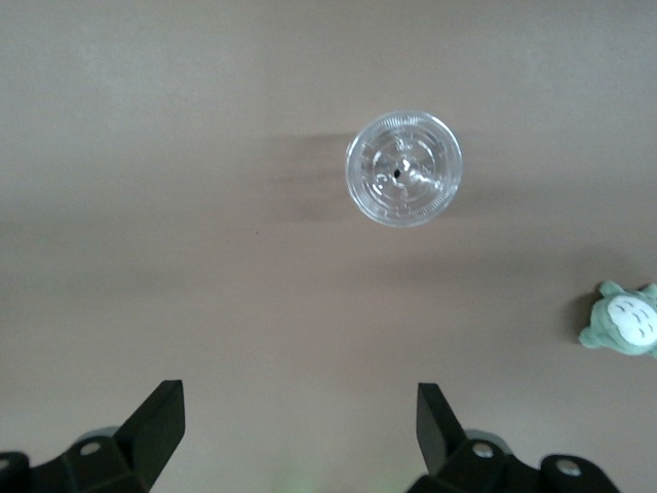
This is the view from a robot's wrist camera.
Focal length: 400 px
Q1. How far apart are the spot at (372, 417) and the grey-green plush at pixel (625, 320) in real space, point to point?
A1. About 356 millimetres, straight-line.

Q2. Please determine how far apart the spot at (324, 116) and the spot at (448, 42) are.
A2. approx 156 millimetres

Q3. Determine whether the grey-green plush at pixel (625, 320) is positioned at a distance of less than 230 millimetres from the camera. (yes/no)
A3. no

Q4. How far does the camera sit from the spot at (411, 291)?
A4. 525 millimetres, roughly.

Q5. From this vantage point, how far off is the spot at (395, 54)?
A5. Approximately 435 millimetres.

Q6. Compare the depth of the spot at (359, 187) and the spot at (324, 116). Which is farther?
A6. The spot at (324, 116), by depth.

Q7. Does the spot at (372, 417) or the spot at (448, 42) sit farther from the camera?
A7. The spot at (372, 417), it's more distant.

